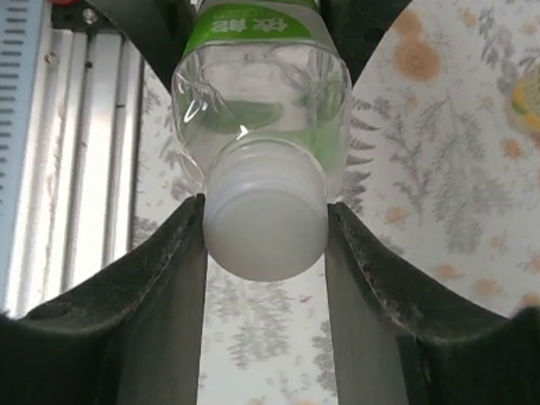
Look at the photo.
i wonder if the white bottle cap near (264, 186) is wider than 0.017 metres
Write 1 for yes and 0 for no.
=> 1
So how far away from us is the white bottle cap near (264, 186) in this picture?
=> Roughly 0.127 metres from the viewpoint.
